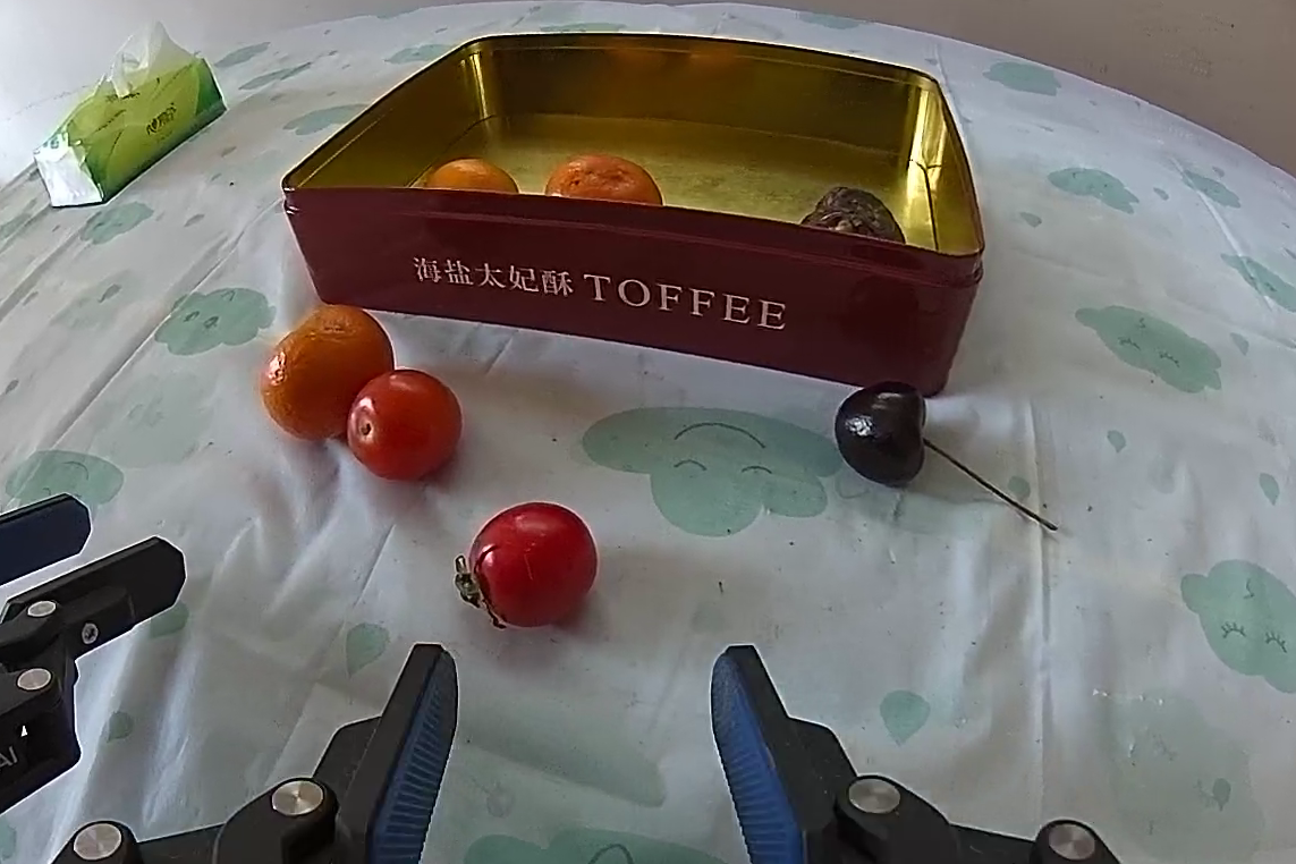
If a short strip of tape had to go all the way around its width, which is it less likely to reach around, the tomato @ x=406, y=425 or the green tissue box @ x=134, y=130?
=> The green tissue box
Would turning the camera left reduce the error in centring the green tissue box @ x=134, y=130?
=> Yes
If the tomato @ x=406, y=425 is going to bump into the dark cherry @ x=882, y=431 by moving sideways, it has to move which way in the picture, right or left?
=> Right
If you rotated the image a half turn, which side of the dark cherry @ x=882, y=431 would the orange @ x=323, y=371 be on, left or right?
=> Right
